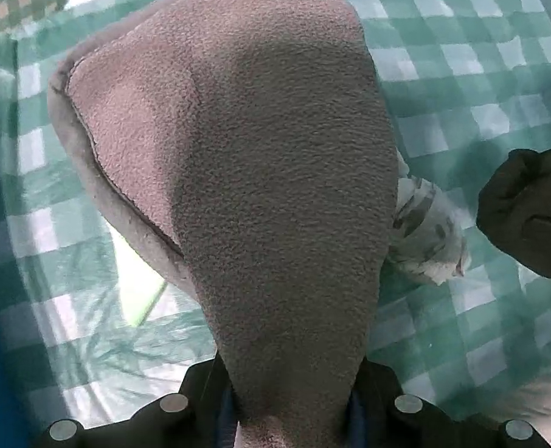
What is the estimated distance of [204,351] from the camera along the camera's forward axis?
21.8cm

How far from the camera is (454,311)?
9.35 inches

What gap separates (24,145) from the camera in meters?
0.220

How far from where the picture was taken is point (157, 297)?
21.9cm

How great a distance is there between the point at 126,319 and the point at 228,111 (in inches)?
6.73

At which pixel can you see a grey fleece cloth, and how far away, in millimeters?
(260, 143), 92 millimeters

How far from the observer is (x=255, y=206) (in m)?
0.089

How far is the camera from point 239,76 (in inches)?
3.74

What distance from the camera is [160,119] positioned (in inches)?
3.75

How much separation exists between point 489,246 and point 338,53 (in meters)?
0.215

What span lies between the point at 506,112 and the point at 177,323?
304mm

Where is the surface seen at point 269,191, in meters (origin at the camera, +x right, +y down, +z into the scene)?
(-0.002, -0.008, 0.090)

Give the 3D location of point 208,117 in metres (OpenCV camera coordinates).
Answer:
(-0.017, -0.028, 0.093)

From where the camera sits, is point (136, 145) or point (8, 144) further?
point (8, 144)

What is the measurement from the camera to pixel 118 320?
214 millimetres

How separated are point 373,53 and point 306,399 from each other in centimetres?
25.2

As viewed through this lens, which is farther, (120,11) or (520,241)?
(120,11)

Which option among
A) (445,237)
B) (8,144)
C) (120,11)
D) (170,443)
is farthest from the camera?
(120,11)
